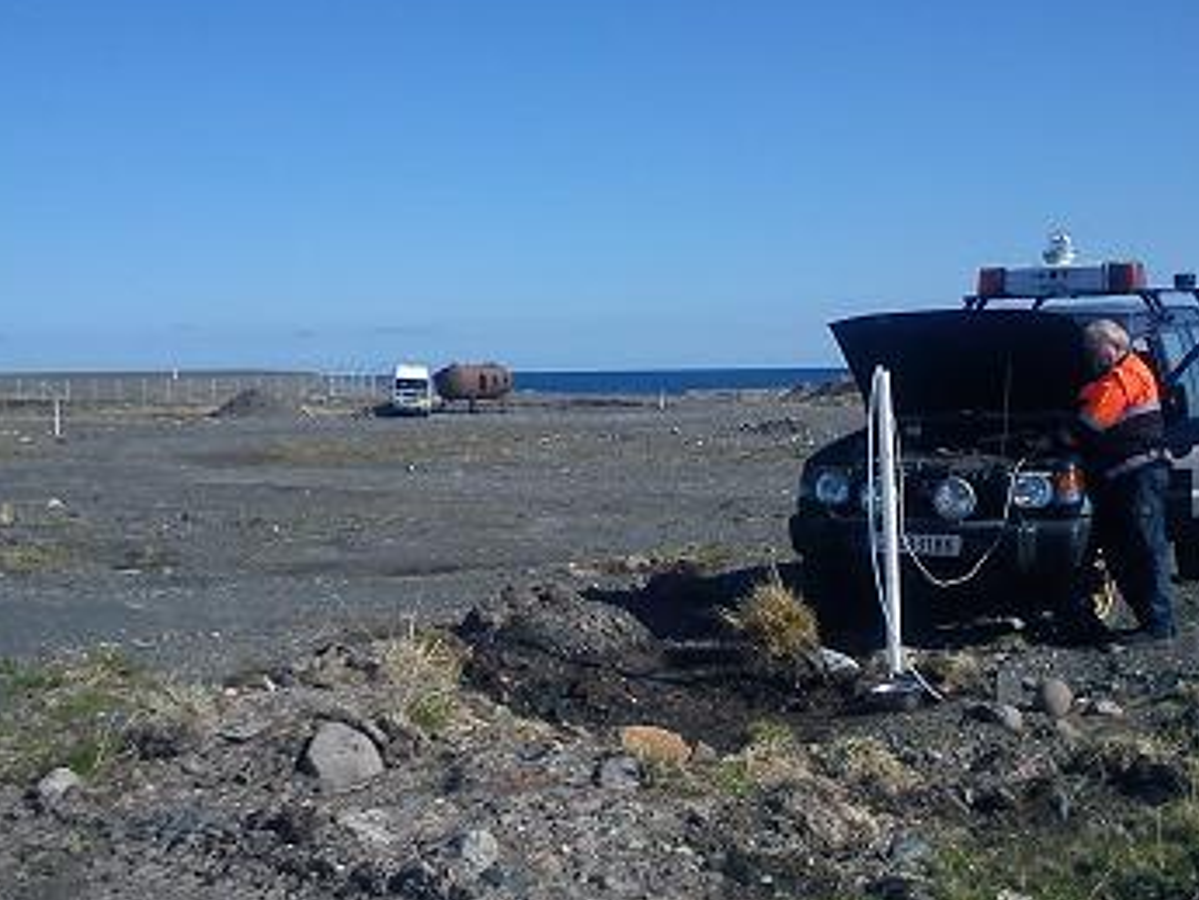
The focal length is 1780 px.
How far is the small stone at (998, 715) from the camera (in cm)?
838.3
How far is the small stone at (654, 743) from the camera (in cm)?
792.6
